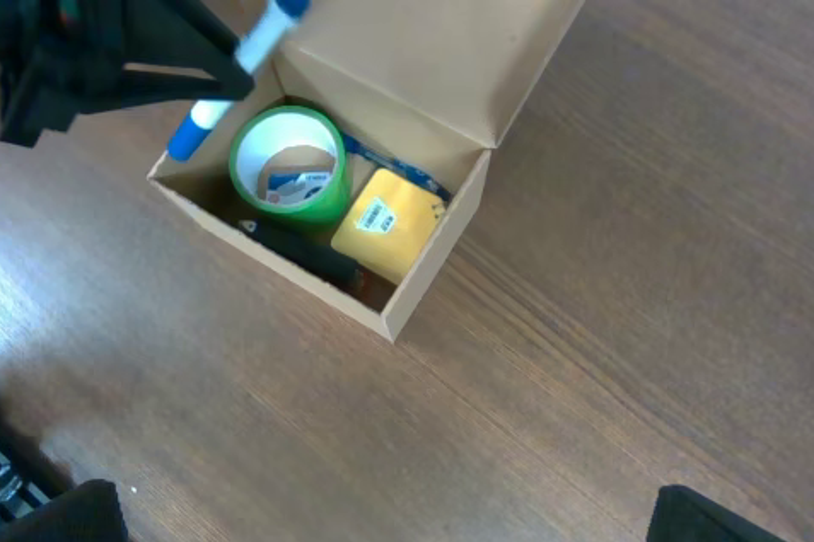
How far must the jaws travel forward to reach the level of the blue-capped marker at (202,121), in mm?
Roughly 239 mm
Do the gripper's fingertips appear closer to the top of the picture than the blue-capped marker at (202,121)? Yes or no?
No
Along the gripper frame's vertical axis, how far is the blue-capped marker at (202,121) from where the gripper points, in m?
Up 0.038 m
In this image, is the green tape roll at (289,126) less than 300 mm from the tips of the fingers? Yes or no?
No
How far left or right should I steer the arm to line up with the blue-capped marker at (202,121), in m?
Left 0.102 m
